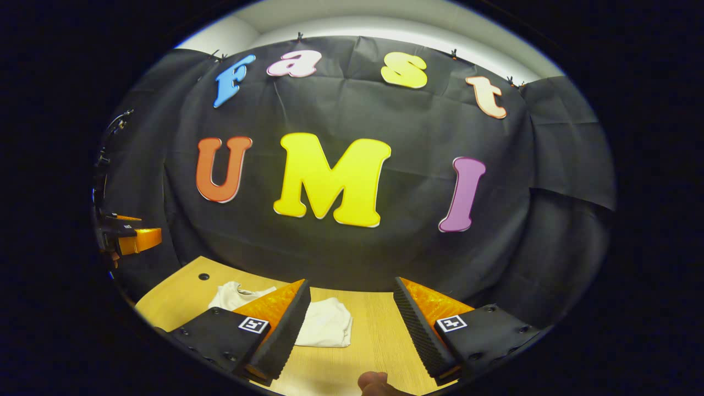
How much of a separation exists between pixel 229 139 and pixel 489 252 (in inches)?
47.72

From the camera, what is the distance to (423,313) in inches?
2.74

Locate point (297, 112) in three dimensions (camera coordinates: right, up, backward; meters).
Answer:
(-0.189, 0.349, -0.508)

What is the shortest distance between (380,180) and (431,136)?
26.2 centimetres

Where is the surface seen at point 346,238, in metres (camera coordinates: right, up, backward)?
(-0.024, -0.139, -0.578)

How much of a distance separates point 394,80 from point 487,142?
0.461 metres

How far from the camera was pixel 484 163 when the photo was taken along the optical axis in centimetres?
53.2

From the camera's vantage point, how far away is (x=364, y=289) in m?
0.634

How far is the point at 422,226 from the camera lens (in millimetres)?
571

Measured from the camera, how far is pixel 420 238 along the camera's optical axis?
0.582 m

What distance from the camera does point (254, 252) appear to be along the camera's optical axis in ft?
1.933

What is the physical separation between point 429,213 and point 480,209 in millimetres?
242

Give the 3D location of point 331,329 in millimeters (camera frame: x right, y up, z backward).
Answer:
(-67, -441, -405)

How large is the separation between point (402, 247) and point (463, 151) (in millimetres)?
457

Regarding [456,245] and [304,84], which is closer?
[304,84]

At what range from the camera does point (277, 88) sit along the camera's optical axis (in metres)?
0.487

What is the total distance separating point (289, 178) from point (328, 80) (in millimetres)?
441

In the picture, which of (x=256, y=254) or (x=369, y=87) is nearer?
(x=369, y=87)

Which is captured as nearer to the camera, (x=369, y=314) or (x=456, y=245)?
(x=369, y=314)

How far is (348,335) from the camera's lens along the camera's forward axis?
0.380 metres

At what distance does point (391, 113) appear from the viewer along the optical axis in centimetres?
51.8
